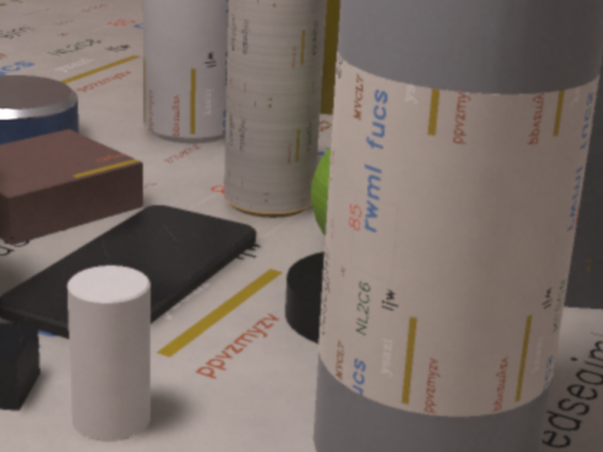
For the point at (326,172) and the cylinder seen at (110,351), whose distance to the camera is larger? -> The point at (326,172)
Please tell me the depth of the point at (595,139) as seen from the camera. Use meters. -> 0.528 metres
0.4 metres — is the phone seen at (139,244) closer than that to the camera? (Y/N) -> N
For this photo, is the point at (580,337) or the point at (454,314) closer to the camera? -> The point at (454,314)
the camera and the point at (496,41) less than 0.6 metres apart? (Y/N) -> Y
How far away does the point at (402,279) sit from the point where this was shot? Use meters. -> 0.378 metres
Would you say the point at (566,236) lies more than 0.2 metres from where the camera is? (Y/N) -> Y
